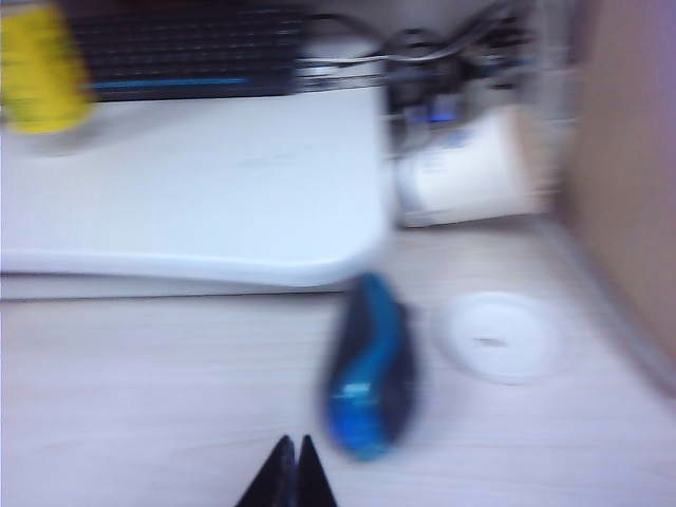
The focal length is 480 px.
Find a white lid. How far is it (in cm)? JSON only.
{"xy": [499, 336], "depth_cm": 28.3}
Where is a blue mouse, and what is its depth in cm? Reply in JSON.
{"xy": [370, 364], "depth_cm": 21.0}
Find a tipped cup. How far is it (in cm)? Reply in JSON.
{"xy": [465, 170], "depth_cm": 31.3}
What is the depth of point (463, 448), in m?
0.234
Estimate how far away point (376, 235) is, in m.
0.276
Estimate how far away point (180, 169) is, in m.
0.361
